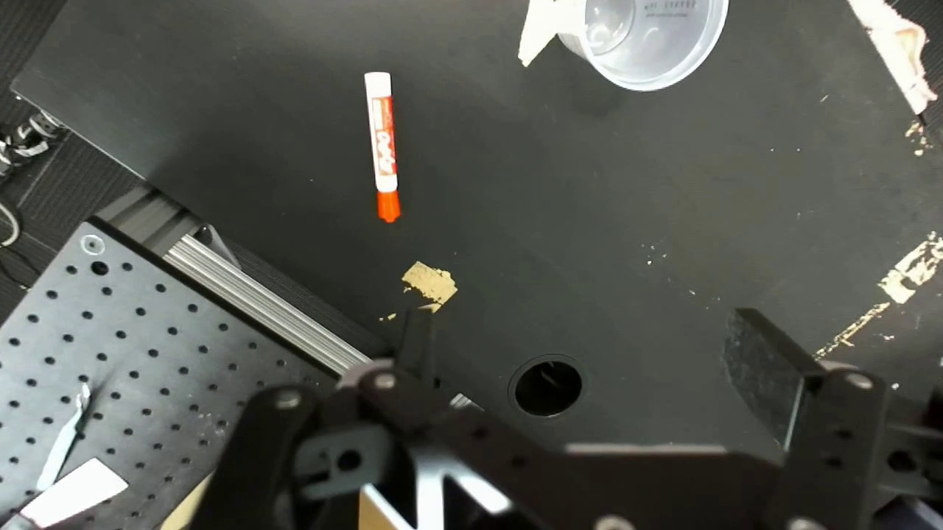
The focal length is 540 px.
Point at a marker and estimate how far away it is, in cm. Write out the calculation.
Location: (378, 78)
Edge pixels: (377, 72), (388, 222)
Size in the image = √((388 - 377)² + (222 - 72)²) = 150 px
Physical size ≈ 12.4 cm
Distance from the camera = focal length × physical size / size in the image = 540 × 12.4 / 150 = 44.6 cm
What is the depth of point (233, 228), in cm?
46.3
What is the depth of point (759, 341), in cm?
13.9
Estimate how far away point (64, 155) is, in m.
1.030
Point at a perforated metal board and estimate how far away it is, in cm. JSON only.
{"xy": [116, 324], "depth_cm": 38.8}
